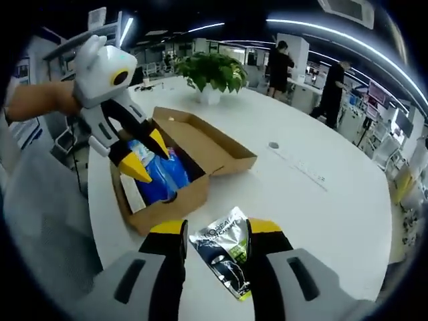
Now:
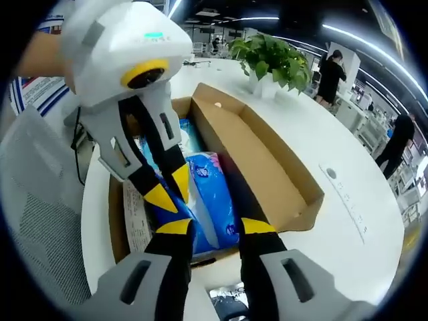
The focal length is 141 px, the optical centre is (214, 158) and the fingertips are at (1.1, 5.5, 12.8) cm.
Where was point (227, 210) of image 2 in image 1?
[185, 178]
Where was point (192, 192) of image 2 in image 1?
[161, 169]
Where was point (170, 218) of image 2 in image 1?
[149, 188]
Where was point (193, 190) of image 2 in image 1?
[161, 168]
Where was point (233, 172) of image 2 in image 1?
[183, 155]
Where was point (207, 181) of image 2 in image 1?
[169, 163]
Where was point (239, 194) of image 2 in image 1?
[190, 168]
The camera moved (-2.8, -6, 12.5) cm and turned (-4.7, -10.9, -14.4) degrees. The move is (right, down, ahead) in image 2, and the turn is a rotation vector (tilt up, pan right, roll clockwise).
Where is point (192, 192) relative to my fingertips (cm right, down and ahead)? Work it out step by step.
In image 1: (161, 169)
Lens distortion: small
Without the rotation = (161, 169) rotated by (4.7, 10.9, 14.4) degrees = (190, 148)
Disparity in y = 148 − 192 = -44 px
Pixels from centre = 148 − 158 = -10 px
Depth = (focal length × move down − pixels from centre × move ahead) ÷ disparity = (141 × (-6) − (-10) × 12.5) ÷ (-44) = (-846 − (-125)) ÷ (-44) = -721 ÷ (-44) = 16.4 cm
Right of the camera ≈ -2.6 cm
Down from the camera ≈ 4.1 cm
Offset = (right, down, depth) − fingertips = (-2.6, 4.1, 16.4) − (1.1, 5.5, 12.8) = (-3.7, -1.4, 3.6) cm
Would the fingertips close on that exact spot? no
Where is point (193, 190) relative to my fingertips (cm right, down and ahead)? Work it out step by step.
In image 1: (161, 168)
Lens distortion: small
Without the rotation = (161, 168) rotated by (4.7, 10.9, 14.4) degrees = (190, 147)
Disparity in y = 147 − 190 = -43 px
Pixels from centre = 147 − 158 = -11 px
Depth = (focal length × move down − pixels from centre × move ahead) ÷ disparity = (141 × (-6) − (-11) × 12.5) ÷ (-43) = (-846 − (-137.5)) ÷ (-43) = -708.5 ÷ (-43) = 16.5 cm
Right of the camera = (x − centre x) × depth ÷ focal length = (193 − 214) × 16.5 ÷ 141 = -2.5 cm
Down from the camera = (y − centre y) × depth ÷ focal length = (190 − 158) × 16.5 ÷ 141 = 3.7 cm
Offset = (right, down, depth) − fingertips = (-2.5, 3.7, 16.5) − (1.1, 5.5, 12.8) = (-3.6, -1.8, 3.7) cm
Would the fingertips close on that exact spot? no
